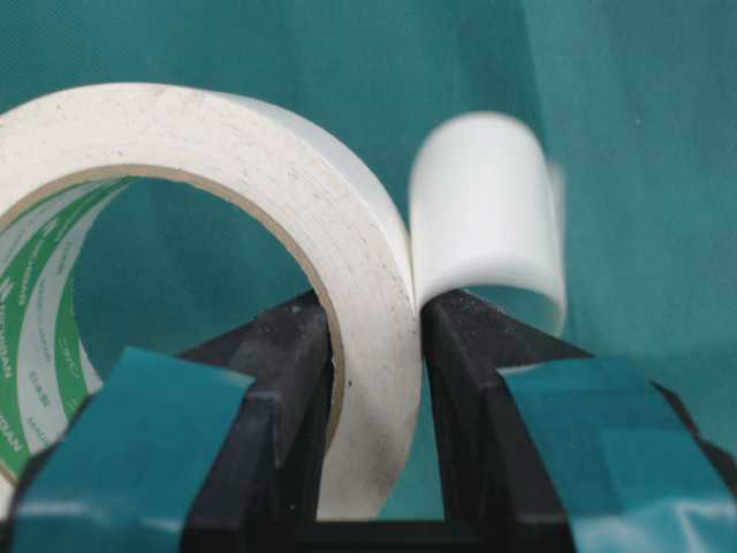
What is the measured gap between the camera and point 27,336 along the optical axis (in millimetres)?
168

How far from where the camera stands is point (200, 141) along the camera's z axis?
127 millimetres

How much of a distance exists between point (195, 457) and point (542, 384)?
0.041 meters

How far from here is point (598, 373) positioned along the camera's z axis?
0.294ft

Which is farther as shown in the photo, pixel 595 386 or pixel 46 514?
pixel 595 386

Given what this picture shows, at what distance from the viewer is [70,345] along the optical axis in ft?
0.591

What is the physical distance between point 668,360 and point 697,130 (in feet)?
0.291

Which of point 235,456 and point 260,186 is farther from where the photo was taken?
point 260,186

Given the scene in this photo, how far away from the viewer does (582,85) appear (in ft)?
0.921

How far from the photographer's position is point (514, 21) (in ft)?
0.922

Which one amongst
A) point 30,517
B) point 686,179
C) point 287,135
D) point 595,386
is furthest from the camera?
point 686,179

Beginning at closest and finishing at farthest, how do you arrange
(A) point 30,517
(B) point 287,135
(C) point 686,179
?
1. (A) point 30,517
2. (B) point 287,135
3. (C) point 686,179

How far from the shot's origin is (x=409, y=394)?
0.137m

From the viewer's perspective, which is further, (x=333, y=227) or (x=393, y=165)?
(x=393, y=165)

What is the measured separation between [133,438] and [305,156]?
0.211ft

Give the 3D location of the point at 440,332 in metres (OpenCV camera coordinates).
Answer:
(0.014, 0.010, 0.123)

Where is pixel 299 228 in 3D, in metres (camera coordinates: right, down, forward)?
(-0.010, -0.008, 0.130)

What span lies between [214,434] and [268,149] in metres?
0.062

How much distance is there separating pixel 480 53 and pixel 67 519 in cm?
25.2

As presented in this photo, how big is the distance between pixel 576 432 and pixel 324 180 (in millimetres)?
66

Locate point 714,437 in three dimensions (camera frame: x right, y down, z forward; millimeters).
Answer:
(139, 64, 283)

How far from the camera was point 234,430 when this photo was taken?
80mm

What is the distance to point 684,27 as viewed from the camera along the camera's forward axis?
279 millimetres
